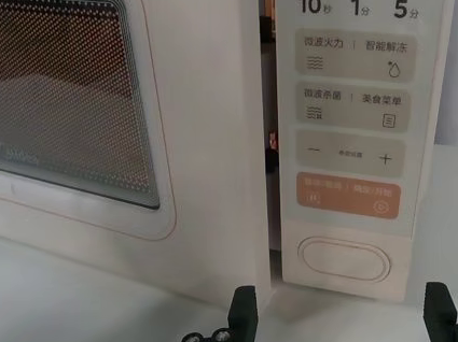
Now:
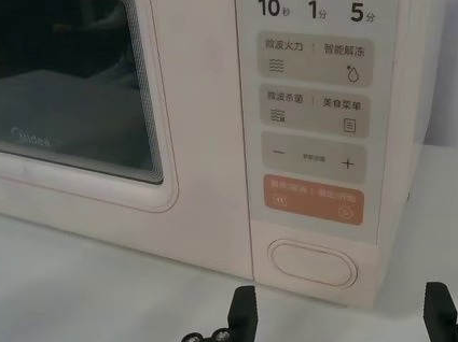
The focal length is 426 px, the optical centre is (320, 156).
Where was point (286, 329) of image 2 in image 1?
[285, 327]
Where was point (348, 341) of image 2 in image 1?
[348, 339]
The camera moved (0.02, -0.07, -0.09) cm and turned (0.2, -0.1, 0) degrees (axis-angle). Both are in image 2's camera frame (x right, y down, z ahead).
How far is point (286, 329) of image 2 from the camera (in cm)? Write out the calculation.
In image 1: (285, 327)
Lens distortion: small
Without the rotation = (285, 327) rotated by (-0.2, 0.1, 0) degrees = (286, 329)
Disparity in x = 286 - 286 = 0 px, too small to triangulate
Depth ≈ 26.8 cm
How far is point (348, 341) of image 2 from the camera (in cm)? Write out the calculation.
In image 1: (348, 339)
Lens distortion: small
Without the rotation = (348, 339) rotated by (-0.2, 0.1, 0) degrees = (349, 341)
Disparity in x = 349 - 348 = 1 px, too small to triangulate
Depth ≈ 26.0 cm
